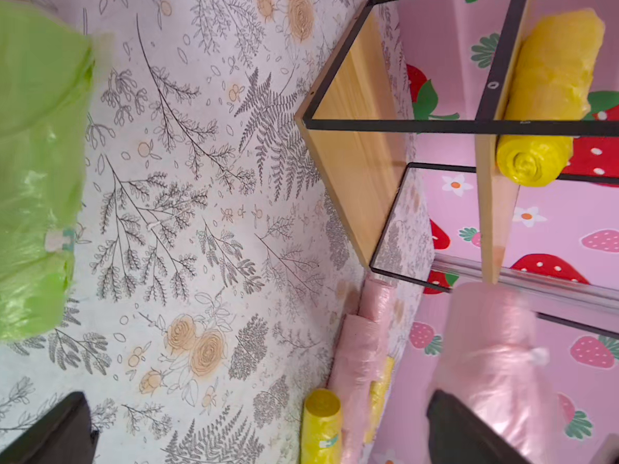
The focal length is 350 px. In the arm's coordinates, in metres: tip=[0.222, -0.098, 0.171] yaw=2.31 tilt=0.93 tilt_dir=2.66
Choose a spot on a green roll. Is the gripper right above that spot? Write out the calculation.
Green roll: at (6, 186)
Spot straight below the gripper: (73, 288)
Offset right in the image ≈ -0.022 m
Offset up in the image ≈ 0.049 m
Image right, in the arm's axes = (cos(yaw), sin(yaw)) = (cos(2.31), sin(2.31)) = (-0.674, 0.739)
Image up, in the arm's axes = (-sin(yaw), cos(yaw)) = (-0.739, -0.674)
Move = offset right × image right + offset up × image up = -0.022 × (-0.674, 0.739) + 0.049 × (-0.739, -0.674) = (-0.021, -0.049) m
Goal = tip + move = (0.222, -0.098) + (-0.021, -0.049) = (0.201, -0.147) m
Length of the move = √((-0.021)² + (-0.049)²) = 0.053 m
Lined up (within 0.02 m)? 0.053 ≥ 0.02, so no
